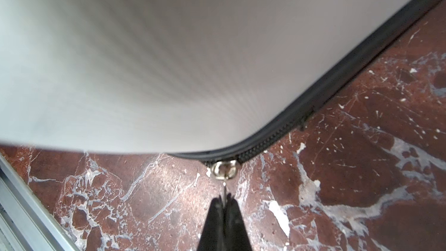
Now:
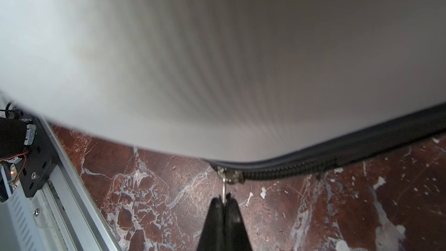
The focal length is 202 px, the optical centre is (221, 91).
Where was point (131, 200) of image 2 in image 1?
[85, 199]
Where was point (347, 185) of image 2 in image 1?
[277, 153]
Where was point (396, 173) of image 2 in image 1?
[313, 138]
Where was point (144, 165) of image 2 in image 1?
[95, 163]
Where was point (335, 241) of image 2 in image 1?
[268, 202]
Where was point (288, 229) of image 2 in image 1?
hidden
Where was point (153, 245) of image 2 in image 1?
[111, 238]
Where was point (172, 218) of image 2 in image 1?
[126, 209]
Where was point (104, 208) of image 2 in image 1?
[57, 213]
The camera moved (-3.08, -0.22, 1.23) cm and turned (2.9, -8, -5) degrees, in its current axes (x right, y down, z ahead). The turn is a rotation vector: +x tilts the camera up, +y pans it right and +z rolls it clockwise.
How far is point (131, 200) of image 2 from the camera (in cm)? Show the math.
Match in image 1: (85, 199)
Lens distortion: small, but non-square pixels can throw off triangulation
Estimated depth ≈ 24.4 cm
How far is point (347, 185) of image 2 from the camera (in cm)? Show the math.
Match in image 1: (277, 153)
Lens distortion: small, but non-square pixels can throw off triangulation
Estimated depth ≈ 16.3 cm
